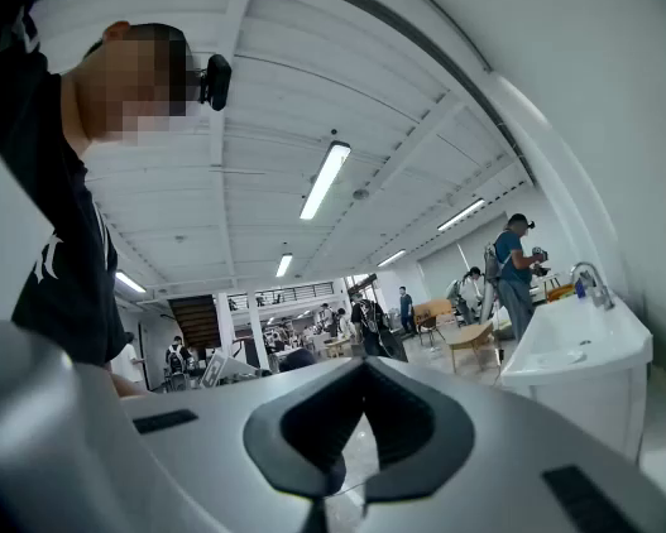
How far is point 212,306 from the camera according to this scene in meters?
5.32

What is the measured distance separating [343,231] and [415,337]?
3632 millimetres

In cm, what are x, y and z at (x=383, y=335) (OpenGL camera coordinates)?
(74.9, -105.7, -273.7)

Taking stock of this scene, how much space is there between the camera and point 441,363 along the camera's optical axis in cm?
276.1

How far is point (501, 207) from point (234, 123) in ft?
19.39

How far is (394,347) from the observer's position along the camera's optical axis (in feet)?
8.84

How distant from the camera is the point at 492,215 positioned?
157.84 inches

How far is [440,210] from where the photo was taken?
383.6 cm

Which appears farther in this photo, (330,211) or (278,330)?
(278,330)

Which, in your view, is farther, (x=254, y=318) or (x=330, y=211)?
(x=254, y=318)

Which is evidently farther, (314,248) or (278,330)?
(278,330)

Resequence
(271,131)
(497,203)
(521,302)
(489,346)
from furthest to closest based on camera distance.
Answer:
(497,203)
(489,346)
(271,131)
(521,302)

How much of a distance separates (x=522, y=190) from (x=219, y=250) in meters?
7.12

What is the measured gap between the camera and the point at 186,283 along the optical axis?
4.32 meters

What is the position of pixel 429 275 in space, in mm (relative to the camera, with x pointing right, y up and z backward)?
(2710, -279, -4965)

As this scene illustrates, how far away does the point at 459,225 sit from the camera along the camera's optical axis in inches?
182.47

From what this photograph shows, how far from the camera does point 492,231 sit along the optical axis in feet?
13.04

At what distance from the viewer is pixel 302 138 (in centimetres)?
180.4

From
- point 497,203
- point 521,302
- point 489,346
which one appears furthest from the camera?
point 497,203

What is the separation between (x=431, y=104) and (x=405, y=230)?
10.957 ft

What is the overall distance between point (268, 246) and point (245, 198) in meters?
1.57

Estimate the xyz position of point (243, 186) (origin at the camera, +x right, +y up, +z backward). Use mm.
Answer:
(-1154, 998, -2249)

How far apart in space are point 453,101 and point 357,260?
4285 mm
